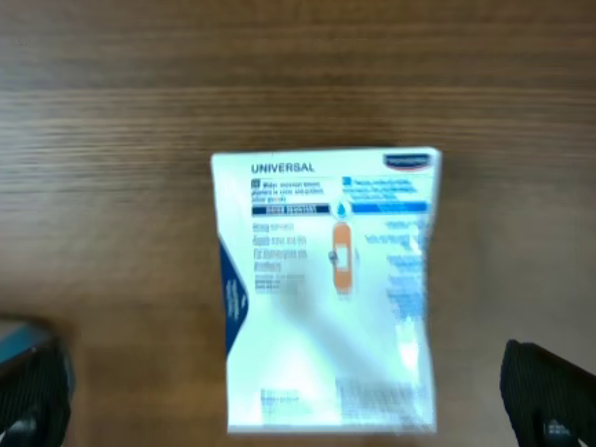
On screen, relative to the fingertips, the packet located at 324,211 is higher.
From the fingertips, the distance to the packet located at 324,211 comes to 0.07 m.
